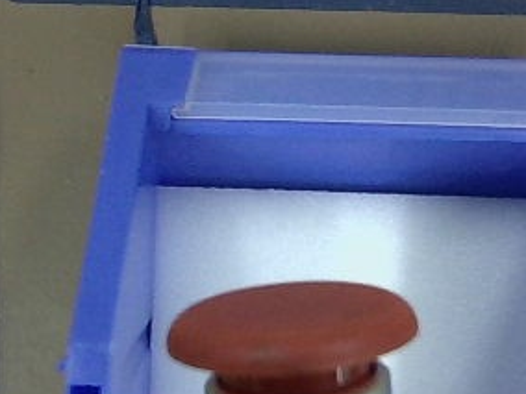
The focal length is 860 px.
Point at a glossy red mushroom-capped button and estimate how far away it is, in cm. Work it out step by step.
Location: (280, 339)
Edges: (175, 356), (416, 322)
Apparent span = sqrt((416 - 175)^2 + (356 - 322)^2) = 243 px
True span ≈ 3.9 cm
Distance = focal length * true span / apparent span = 860 * 3.9 / 243 = 13.8 cm
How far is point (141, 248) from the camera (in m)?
0.292
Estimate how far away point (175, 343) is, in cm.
14.0
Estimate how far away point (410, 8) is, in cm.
36.1
